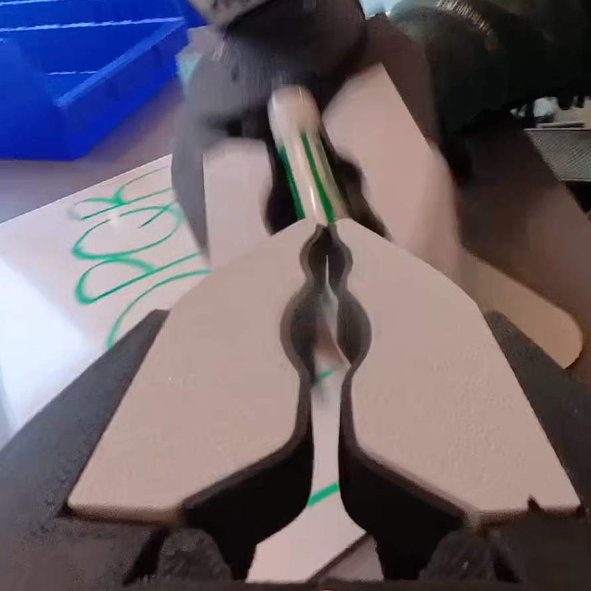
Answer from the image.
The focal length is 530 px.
(1) Which object, pixel (27, 50) or pixel (294, 34), has more distance to the camera?
Solution: pixel (27, 50)
(2) depth from camera for pixel (17, 179)
Solution: roughly 43.8 centimeters
(3) Is pixel (480, 350) in excess of 10 centimeters from the lens? Reply YES or NO.
Solution: NO
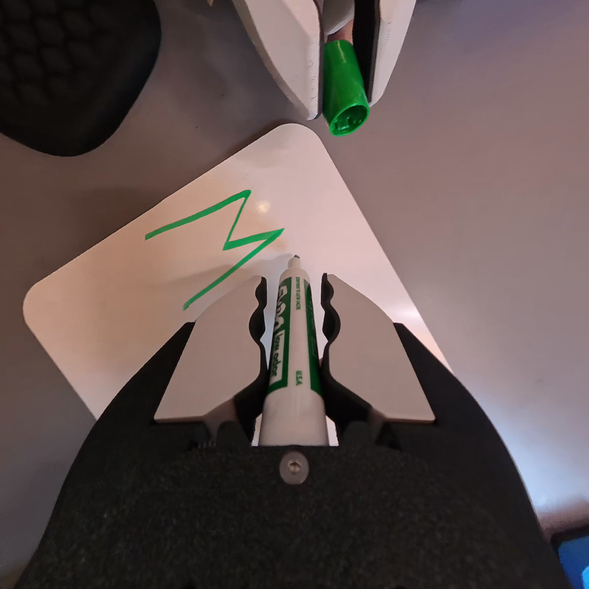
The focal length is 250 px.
(4) depth from camera for pixel (187, 16)
Solution: roughly 15.4 centimeters
(5) Is pixel (359, 134) in excess of 40 centimeters from the lens? Reply YES or NO.
Solution: NO
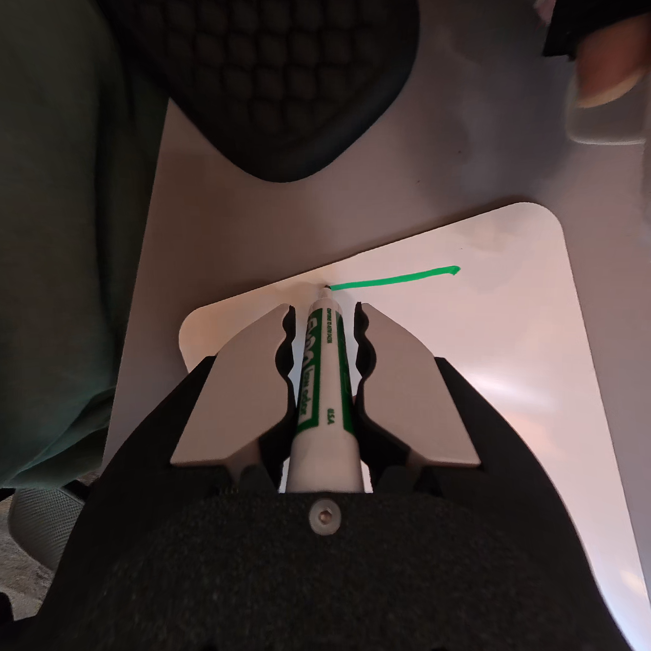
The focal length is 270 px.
(6) depth from camera for pixel (515, 418)
Solution: roughly 16.1 centimeters
(7) Is pixel (189, 221) in excess of 20 centimeters from the lens? Reply YES or NO.
Solution: NO
